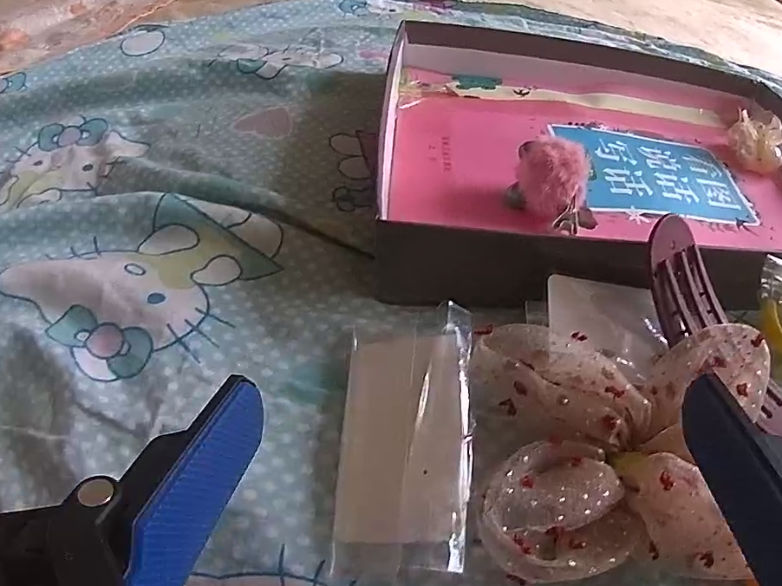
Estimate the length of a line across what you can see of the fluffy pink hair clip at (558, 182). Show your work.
Actual span ≈ 3.9 cm
Edges: (548, 220), (570, 141)
Span in pixels = sqrt((570 - 548)^2 + (220 - 141)^2) = 82 px
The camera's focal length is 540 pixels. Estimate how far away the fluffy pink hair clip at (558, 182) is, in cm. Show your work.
Distance = focal length * actual span / span in pixels = 540 * 3.9 / 82 = 25.7 cm
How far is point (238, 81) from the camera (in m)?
0.32
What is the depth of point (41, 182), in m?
0.23
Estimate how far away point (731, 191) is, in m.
0.31
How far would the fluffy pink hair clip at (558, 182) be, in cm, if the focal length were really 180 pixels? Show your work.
Distance = focal length * actual span / span in pixels = 180 * 3.9 / 82 = 8.6 cm
